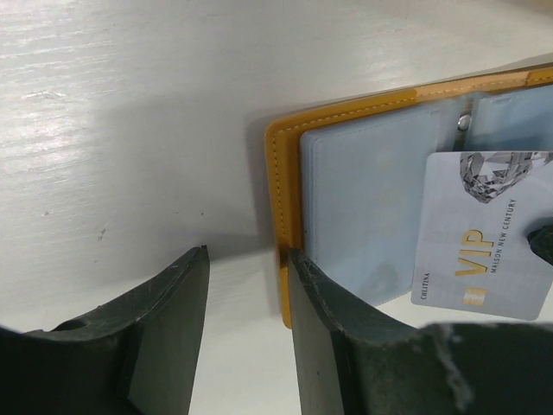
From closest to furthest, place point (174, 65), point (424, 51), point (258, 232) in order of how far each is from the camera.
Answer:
point (174, 65) < point (424, 51) < point (258, 232)

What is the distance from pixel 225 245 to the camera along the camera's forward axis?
0.153 m

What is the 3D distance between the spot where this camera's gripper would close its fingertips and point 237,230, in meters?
0.010

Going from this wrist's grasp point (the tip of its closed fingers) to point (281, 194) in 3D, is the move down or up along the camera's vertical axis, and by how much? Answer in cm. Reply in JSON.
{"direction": "up", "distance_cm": 2.3}

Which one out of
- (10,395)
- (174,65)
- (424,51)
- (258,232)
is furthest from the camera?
(258,232)

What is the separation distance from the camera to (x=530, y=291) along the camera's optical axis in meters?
0.167

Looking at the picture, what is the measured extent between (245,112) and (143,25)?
0.131 ft

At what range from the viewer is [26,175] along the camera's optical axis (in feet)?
0.380

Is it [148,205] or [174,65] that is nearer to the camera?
[174,65]

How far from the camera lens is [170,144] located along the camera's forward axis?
124 millimetres

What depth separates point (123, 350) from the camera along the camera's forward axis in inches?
2.29

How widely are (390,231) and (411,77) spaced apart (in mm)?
61

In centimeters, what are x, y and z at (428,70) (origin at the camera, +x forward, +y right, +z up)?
(13.6, 5.4, 4.9)

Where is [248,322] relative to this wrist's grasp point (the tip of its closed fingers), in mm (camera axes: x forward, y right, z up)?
(32, -2, -37)

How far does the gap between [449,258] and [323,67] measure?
103 mm

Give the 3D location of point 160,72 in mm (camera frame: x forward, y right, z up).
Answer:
(112, -35, 41)

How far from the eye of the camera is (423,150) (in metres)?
0.145

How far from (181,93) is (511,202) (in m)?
0.130

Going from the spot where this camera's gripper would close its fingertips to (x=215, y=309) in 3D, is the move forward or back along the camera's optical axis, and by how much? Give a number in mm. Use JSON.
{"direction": "forward", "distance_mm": 21}

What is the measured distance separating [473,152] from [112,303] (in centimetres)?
13.3

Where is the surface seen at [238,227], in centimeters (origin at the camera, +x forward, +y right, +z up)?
(14.9, -1.6, -0.8)

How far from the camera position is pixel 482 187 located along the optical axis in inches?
5.85

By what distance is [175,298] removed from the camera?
0.092 meters

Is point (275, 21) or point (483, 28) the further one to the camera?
point (483, 28)

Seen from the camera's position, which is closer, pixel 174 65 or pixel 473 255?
pixel 174 65

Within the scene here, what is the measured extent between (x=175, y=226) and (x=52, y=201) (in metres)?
0.043

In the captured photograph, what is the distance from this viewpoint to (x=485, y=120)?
0.146 meters
